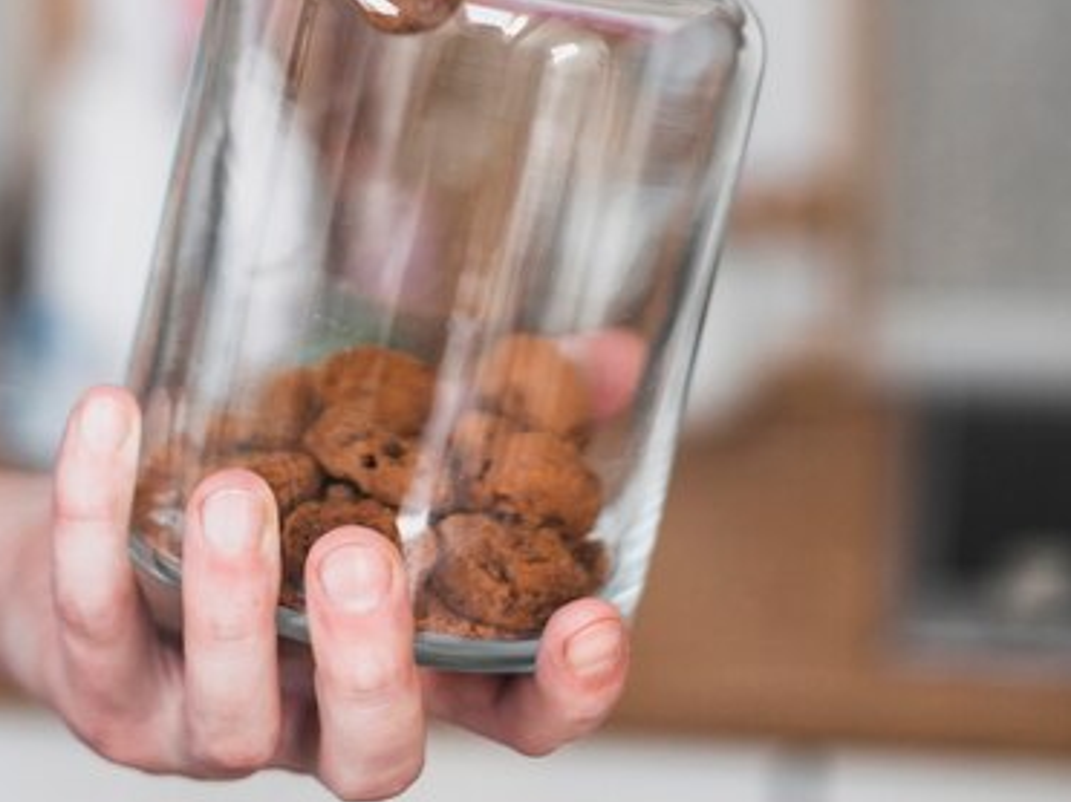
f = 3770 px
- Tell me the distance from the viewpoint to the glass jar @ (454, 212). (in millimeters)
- It's about 795 mm away.
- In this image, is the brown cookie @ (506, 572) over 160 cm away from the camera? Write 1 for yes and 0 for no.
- 0
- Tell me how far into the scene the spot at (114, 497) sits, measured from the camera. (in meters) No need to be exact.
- It's about 0.79 m away.
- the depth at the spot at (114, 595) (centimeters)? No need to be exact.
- Approximately 80 cm.
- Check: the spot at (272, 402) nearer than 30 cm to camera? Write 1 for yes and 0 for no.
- 0
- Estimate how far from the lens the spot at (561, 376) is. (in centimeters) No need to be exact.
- Close to 80 cm.
